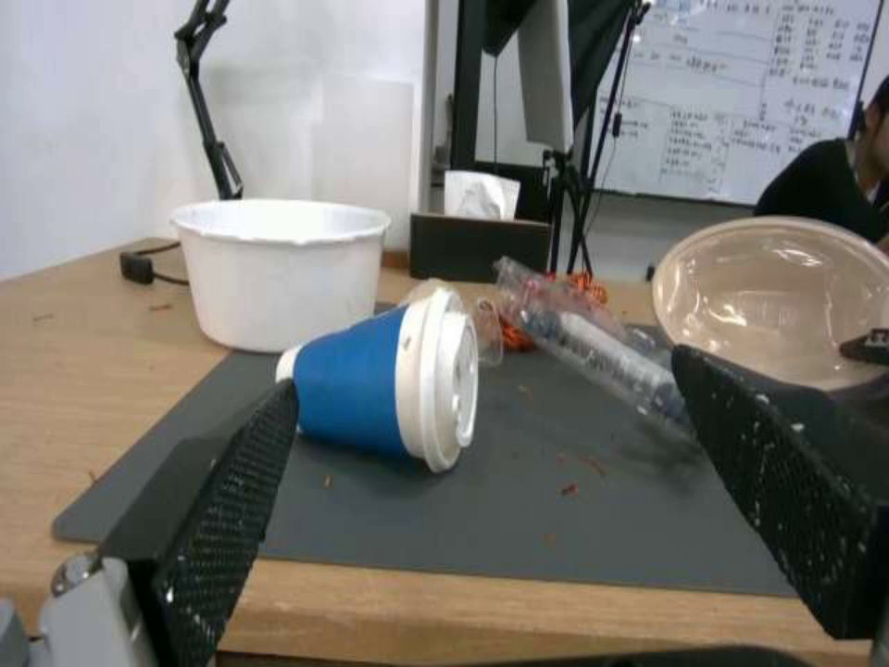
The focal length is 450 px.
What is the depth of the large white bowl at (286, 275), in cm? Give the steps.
Real span ≈ 17.9 cm
Edge pixels: (189, 275), (378, 275)
Span in the image = 378 - 189 = 189 px
Distance = focal length × real span / span in the image = 450 × 17.9 / 189 = 42.6 cm
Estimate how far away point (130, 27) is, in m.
0.737
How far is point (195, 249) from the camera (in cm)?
40.3
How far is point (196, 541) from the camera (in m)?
0.073
